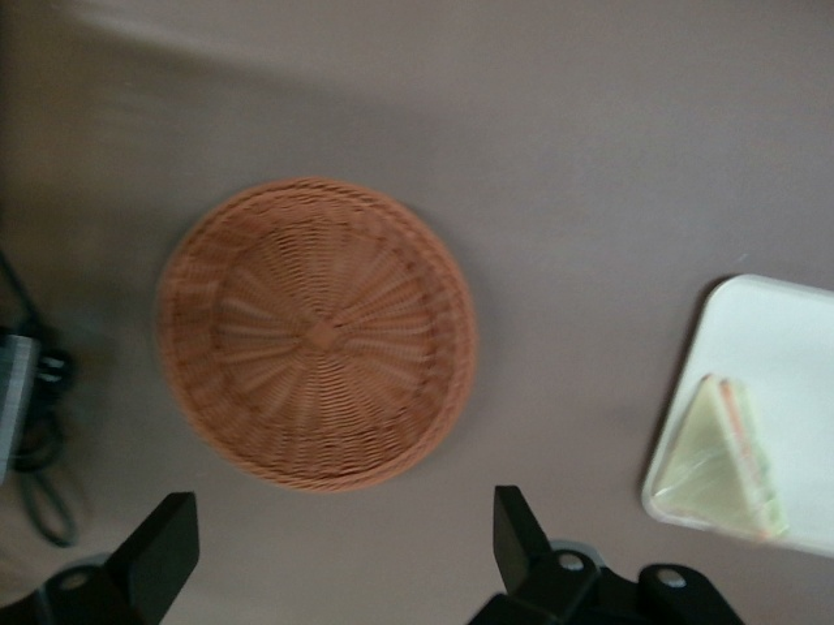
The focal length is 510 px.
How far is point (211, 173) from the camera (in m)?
0.49
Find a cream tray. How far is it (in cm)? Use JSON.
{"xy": [782, 340], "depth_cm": 49.5}
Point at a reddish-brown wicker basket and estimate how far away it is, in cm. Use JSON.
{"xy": [321, 331], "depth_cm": 50.6}
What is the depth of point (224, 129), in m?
0.48
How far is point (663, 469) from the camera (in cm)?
52.7
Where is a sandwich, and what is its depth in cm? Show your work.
Location: (722, 449)
Edges: (714, 529), (746, 394)
Size in the image = sqrt((746 - 714)**2 + (529 - 394)**2) = 139 px
True size ~ 15.2 cm
Distance from the camera = focal length * true size / size in the image = 510 * 15.2 / 139 = 55.8 cm
